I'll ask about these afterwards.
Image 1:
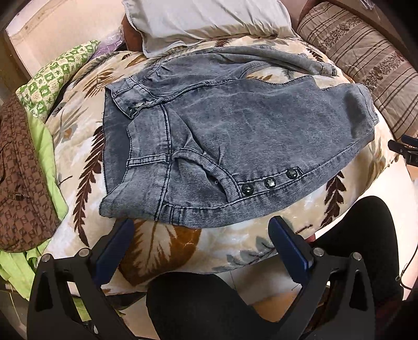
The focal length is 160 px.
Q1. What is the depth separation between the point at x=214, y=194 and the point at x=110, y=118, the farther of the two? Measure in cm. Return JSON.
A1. {"result_cm": 9.3}

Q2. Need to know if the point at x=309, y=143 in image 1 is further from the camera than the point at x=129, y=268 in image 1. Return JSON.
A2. {"result": true}

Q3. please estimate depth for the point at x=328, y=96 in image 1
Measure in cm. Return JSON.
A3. {"result_cm": 22.0}

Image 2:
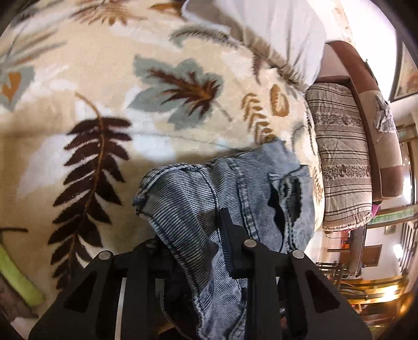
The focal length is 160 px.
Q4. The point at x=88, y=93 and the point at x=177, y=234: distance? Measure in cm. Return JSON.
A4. {"result_cm": 15.1}

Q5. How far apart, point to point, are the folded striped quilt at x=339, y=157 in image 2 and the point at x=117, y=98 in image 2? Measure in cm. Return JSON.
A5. {"result_cm": 80.5}

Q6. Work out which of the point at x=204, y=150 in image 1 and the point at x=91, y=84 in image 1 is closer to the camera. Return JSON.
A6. {"result": "point at x=204, y=150 in image 1"}

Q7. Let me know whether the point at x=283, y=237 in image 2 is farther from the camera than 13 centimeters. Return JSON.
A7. {"result": true}

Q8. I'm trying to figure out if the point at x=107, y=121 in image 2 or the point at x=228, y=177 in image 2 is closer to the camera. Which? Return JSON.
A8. {"result": "point at x=107, y=121 in image 2"}

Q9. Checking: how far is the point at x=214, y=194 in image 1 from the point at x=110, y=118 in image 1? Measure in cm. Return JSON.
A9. {"result_cm": 24.2}

